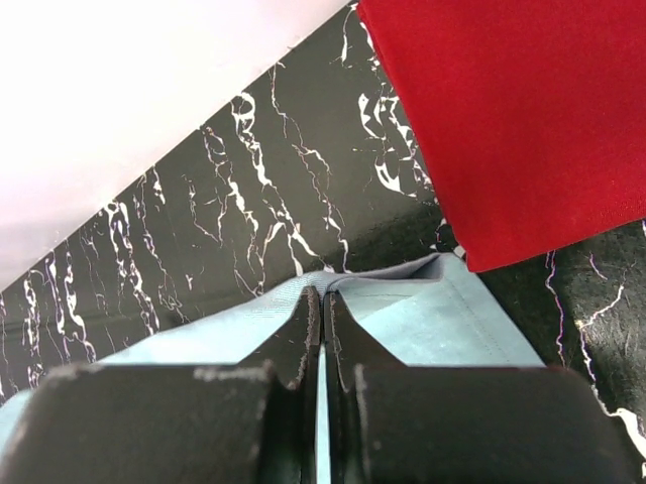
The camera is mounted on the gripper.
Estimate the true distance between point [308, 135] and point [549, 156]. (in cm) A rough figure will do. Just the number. 17
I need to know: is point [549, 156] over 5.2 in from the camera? yes
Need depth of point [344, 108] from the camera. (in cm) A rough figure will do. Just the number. 30
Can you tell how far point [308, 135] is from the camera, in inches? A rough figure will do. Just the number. 12
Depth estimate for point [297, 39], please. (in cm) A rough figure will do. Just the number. 32
